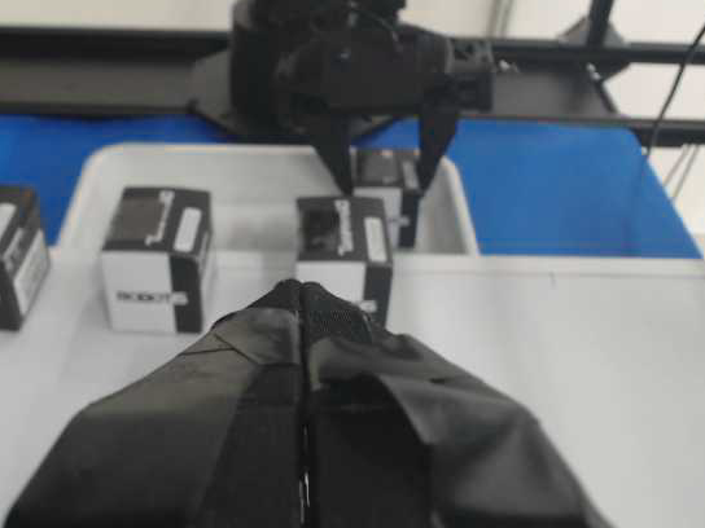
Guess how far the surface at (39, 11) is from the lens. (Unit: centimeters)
153.0 centimeters
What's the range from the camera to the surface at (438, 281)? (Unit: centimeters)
49.4 centimeters
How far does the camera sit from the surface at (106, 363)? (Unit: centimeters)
42.7 centimeters
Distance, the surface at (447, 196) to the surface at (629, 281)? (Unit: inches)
7.3 inches
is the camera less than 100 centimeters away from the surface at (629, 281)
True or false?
True
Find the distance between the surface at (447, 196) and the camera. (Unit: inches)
25.7 inches
